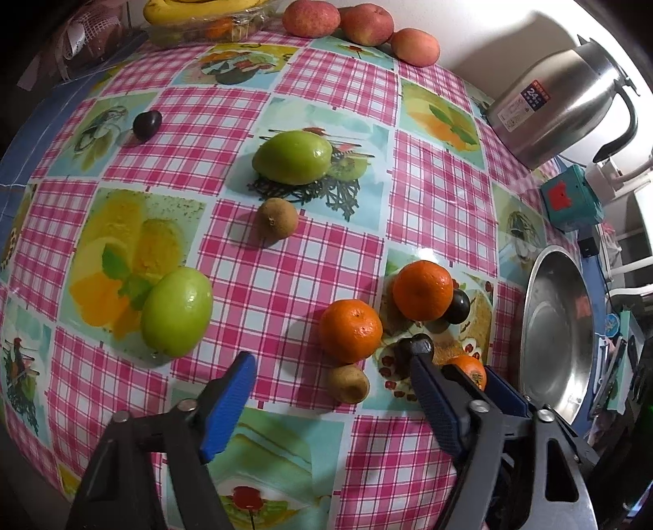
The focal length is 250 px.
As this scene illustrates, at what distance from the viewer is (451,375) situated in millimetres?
126

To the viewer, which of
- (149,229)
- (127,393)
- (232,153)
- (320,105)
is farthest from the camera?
(320,105)

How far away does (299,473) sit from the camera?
0.427ft

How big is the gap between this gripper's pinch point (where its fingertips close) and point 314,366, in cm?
2.6

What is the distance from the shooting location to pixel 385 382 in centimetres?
15.8

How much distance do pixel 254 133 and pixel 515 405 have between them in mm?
276

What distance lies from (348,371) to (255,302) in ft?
0.226

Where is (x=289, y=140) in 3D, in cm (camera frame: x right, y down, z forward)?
(-2.6, -9.2, 13.6)

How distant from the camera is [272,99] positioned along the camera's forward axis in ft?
0.579

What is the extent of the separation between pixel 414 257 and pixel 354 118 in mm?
140

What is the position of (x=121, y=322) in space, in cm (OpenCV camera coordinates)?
(-14.0, 2.3, 12.3)

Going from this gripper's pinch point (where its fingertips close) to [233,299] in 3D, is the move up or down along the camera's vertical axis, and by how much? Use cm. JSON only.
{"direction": "up", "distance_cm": 2.7}

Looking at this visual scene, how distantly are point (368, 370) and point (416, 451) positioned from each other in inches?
3.17

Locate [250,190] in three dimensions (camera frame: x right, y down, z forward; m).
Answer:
(-0.056, -0.068, 0.160)

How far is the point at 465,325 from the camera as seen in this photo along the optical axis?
0.181 m

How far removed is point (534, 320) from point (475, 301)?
0.105 metres

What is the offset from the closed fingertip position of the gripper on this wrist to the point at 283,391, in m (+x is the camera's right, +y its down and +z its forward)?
(-0.028, 0.029, 0.011)

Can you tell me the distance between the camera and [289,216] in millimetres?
141

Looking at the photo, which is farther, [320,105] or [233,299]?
[320,105]

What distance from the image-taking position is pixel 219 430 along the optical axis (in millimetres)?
65

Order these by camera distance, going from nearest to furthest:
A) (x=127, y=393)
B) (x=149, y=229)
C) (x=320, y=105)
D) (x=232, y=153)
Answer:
(x=127, y=393), (x=149, y=229), (x=232, y=153), (x=320, y=105)

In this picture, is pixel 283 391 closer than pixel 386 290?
Yes

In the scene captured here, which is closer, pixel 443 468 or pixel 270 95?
pixel 443 468

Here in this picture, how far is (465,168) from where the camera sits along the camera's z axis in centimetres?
21.5

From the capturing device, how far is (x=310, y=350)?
151 mm

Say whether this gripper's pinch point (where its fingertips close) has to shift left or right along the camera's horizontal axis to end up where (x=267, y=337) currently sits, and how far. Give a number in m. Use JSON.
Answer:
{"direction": "left", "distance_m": 0.038}

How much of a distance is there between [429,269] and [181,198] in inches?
6.83
